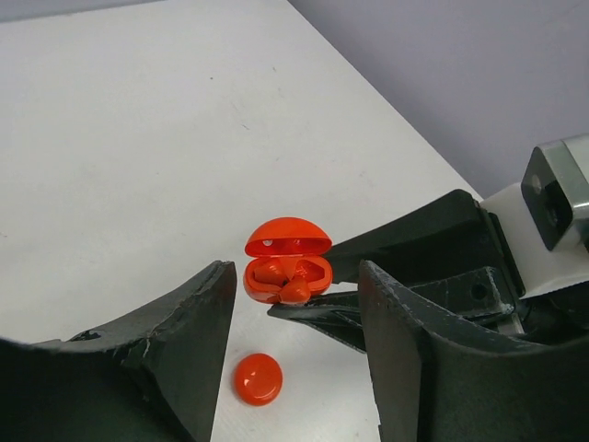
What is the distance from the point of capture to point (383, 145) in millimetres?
610

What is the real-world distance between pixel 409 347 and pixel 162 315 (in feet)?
0.192

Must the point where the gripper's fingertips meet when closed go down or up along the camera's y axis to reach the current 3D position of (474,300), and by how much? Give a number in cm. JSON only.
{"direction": "down", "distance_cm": 1.9}

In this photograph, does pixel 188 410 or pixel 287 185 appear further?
pixel 287 185

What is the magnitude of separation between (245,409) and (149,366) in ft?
1.067

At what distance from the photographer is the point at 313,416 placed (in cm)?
37.0

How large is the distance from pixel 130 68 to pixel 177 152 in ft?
0.515

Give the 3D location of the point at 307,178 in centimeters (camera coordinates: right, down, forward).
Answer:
(1.9, -6.7, 52.1)

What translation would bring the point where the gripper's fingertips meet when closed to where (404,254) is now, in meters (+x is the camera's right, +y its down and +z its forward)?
(0.065, 0.000, 0.065)

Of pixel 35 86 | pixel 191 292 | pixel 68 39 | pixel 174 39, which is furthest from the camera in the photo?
pixel 174 39

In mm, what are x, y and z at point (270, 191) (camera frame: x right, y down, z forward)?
(-33, -44, 488)

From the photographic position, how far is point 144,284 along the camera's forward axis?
378 mm

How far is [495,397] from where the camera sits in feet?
0.167

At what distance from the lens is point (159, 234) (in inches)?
16.11

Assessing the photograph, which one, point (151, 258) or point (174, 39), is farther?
point (174, 39)

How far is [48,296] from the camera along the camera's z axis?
1.127 feet

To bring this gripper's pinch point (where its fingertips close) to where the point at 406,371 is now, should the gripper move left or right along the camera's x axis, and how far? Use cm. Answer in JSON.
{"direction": "right", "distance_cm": 2.5}

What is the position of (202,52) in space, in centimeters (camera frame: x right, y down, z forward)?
(-14.9, -27.5, 57.5)

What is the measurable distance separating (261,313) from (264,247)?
0.746 ft

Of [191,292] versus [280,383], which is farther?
[280,383]

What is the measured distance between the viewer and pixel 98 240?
1.259 ft

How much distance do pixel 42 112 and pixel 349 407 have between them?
1.628 feet

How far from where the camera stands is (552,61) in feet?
1.663

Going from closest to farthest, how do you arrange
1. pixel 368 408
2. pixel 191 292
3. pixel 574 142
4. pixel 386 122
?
1. pixel 191 292
2. pixel 574 142
3. pixel 368 408
4. pixel 386 122

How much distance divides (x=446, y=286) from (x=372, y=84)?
60.8cm

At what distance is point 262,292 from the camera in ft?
0.627

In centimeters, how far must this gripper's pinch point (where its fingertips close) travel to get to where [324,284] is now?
5.3
